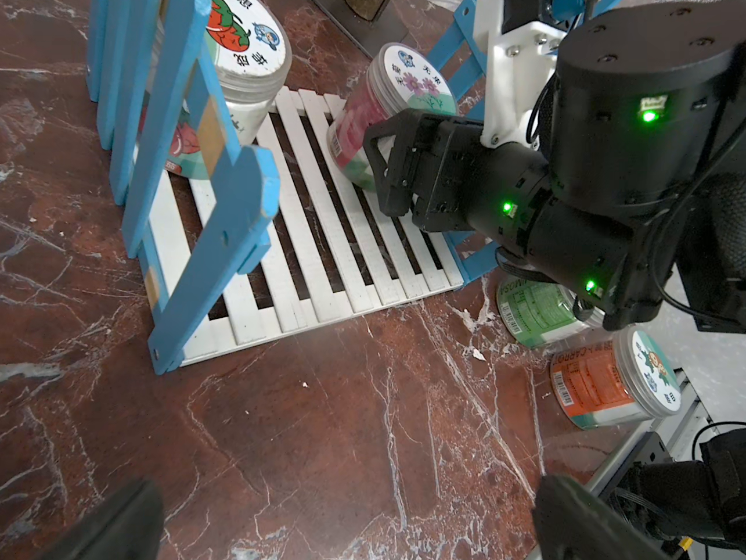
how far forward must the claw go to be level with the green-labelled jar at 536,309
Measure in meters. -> Still 0.278 meters.
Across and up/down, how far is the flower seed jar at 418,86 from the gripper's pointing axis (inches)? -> In the gripper frame, pointing the fingers straight at the flower seed jar at 418,86 calls for a shift of 2.3 inches right and 2.9 inches up.
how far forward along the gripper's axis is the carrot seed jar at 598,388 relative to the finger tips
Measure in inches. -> The carrot seed jar at 598,388: 9.4 inches.
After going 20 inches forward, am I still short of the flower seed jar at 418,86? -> no
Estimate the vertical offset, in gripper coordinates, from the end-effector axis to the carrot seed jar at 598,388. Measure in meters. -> In the end effector's frame, the vertical correction needed to align with the carrot seed jar at 598,388 is 0.183 meters down.
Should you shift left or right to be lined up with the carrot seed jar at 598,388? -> Right, no doubt.
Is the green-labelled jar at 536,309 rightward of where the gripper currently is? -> yes
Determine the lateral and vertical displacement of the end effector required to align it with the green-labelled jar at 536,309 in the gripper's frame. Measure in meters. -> To line the gripper up with the green-labelled jar at 536,309 in its own frame, it should move 0.193 meters right and 0.120 meters down.
